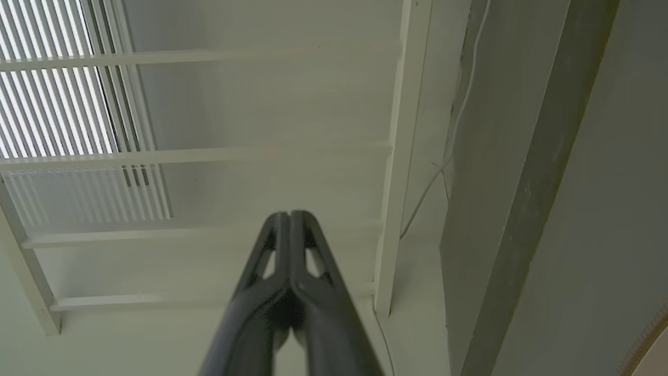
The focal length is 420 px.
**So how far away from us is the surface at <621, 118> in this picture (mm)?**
Roughly 613 millimetres from the viewpoint.

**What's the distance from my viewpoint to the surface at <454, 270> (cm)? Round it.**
The camera is 102 centimetres from the surface at <454, 270>.

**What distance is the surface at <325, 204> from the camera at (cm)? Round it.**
Approximately 110 centimetres.

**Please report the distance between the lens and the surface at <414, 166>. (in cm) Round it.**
That's 109 centimetres.

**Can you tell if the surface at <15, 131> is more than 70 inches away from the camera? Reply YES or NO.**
NO

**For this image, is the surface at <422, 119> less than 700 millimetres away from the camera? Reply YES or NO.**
NO

